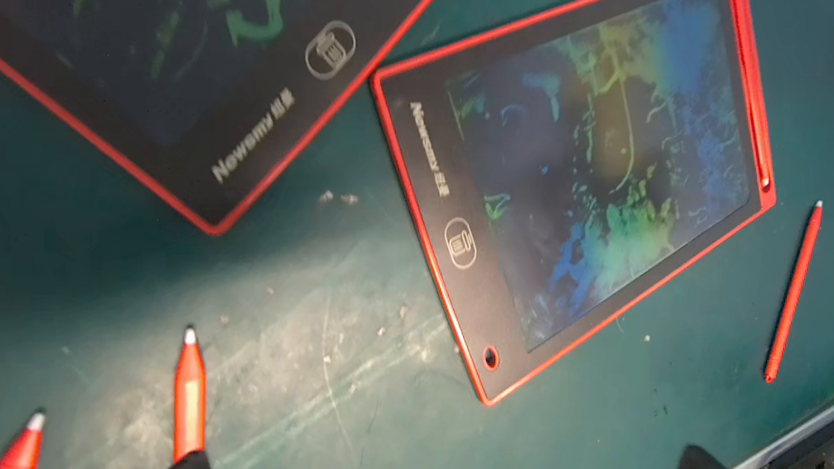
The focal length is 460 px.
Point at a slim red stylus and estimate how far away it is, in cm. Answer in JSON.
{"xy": [813, 223], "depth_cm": 30.2}
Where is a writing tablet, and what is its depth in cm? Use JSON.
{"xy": [579, 134], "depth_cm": 21.8}
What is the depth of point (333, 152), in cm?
17.1
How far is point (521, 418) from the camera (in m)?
0.219
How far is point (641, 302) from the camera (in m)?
0.245
